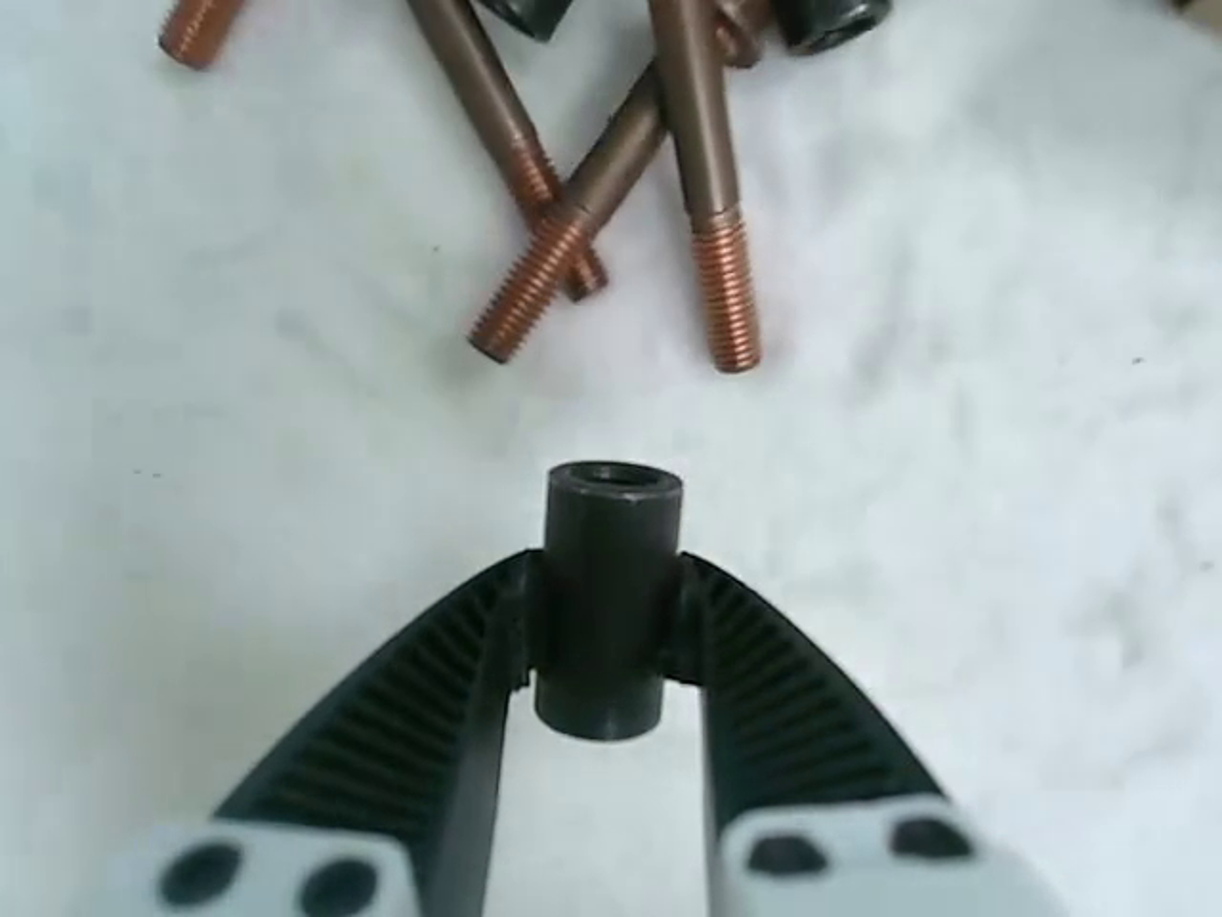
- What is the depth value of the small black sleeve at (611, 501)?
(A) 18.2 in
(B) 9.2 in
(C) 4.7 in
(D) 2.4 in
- C
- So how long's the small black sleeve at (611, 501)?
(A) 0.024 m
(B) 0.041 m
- B
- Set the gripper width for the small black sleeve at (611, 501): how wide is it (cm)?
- 1.6 cm.
